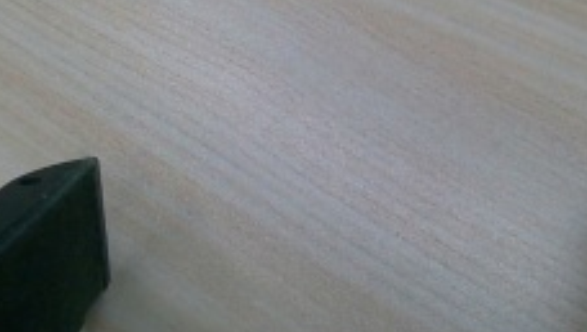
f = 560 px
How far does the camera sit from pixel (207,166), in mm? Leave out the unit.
111

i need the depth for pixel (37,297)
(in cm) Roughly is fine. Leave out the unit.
7

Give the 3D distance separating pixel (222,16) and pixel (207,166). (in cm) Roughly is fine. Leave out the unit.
4

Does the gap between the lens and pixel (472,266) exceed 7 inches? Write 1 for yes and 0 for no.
0

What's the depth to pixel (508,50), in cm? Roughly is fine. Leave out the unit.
12

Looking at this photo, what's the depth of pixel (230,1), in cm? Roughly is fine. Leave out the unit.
13

